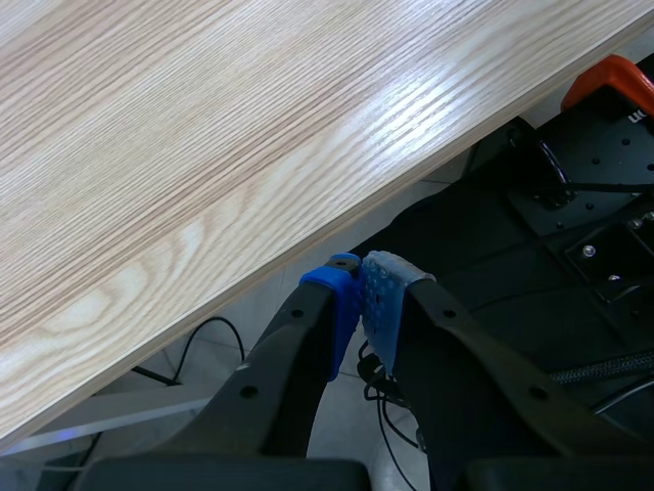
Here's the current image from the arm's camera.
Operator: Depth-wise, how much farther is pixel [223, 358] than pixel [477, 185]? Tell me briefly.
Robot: Depth-wise, pixel [223, 358] exceeds pixel [477, 185] by 54.1 cm.
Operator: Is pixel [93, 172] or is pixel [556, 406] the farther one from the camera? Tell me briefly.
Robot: Checking pixel [93, 172] against pixel [556, 406], the farther from the camera turns out to be pixel [93, 172].
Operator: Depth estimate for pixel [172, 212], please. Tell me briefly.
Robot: The z-distance from the camera to pixel [172, 212] is 17.9 cm.
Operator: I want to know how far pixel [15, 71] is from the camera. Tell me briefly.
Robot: The z-distance from the camera to pixel [15, 71] is 22.4 cm.
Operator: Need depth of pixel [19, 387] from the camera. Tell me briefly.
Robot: Measured from the camera, pixel [19, 387] is 17.7 cm away.
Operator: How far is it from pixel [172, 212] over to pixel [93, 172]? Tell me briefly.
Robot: The distance from pixel [172, 212] to pixel [93, 172] is 5.2 cm.
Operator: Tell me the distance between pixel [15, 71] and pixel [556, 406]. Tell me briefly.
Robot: Pixel [15, 71] and pixel [556, 406] are 29.5 cm apart.
